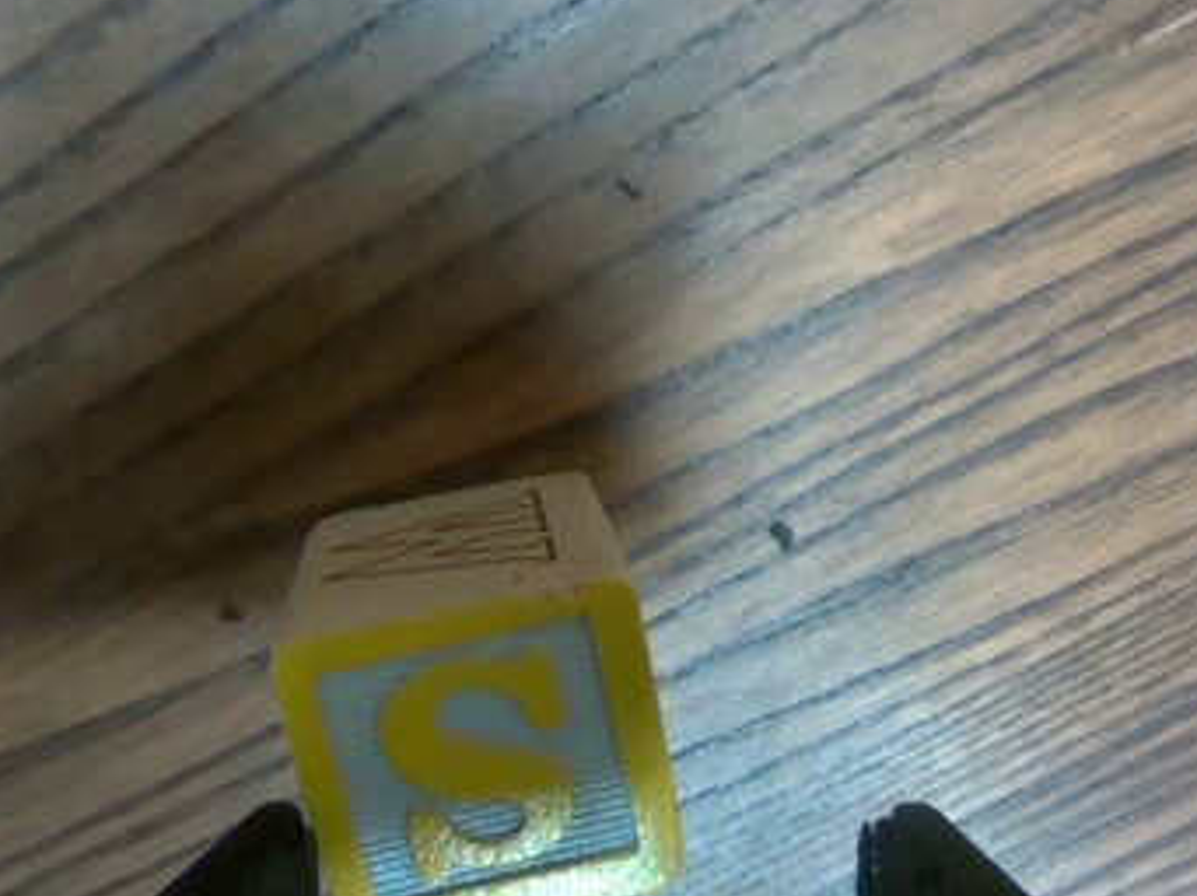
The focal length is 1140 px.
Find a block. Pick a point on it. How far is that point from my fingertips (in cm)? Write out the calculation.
Where the fingertips would meet: at (567, 868), depth ≈ 9.5 cm
Block: at (460, 670), depth ≈ 9.0 cm
Forward = object depth - fingertip depth = 9.0 - 9.5 = -0.5 cm
Right of the fingertips ≈ -0.8 cm
Down from the fingertips ≈ -1.8 cm
Distance = √(forward² + right² + down²) = √((-0.5)² + (-0.8)² + (-1.8)²) = 2.0 cm
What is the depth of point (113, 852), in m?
0.124
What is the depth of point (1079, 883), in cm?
13.9
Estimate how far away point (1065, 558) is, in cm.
12.7
